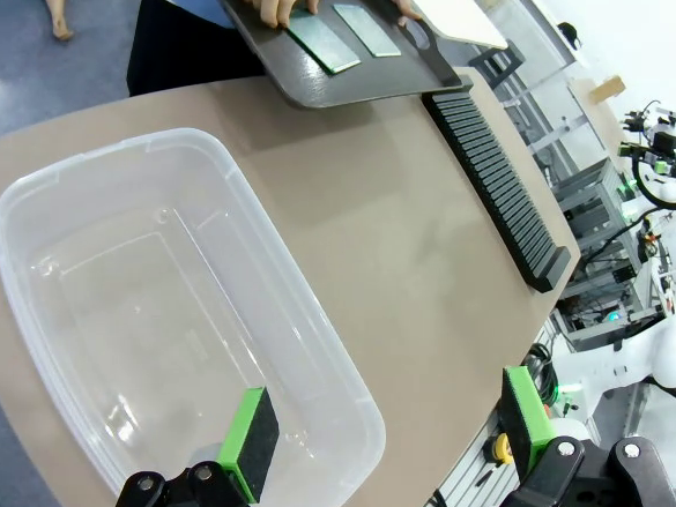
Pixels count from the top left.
Tell me the distance between the camera and the spot at pixel (x=601, y=193).
A: 83.8 inches B: 58.1 inches
Answer: A
Tell me the distance between the camera and the spot at pixel (x=546, y=307).
A: 64.3 inches B: 31.5 inches
Answer: B
Tell me the distance between the camera and the spot at pixel (x=420, y=251).
A: 24.2 inches B: 16.7 inches
Answer: A
Tell me the distance between the camera and the box located at (x=149, y=321).
A: 27.8 inches B: 14.0 inches
Answer: B
Tell me the distance between the camera and the spot at pixel (x=250, y=223).
A: 3.2 inches B: 1.6 inches C: 13.9 inches D: 6.7 inches
Answer: C
Tell me the distance between the camera and the spot at pixel (x=491, y=200).
A: 63.7 inches B: 30.5 inches
Answer: B
Say the depth of the spot at pixel (x=609, y=286).
A: 177.6 inches B: 49.6 inches C: 26.2 inches D: 93.9 inches
Answer: D
depth of the spot at pixel (x=377, y=196)
A: 38.2 inches B: 14.7 inches C: 23.7 inches
Answer: C
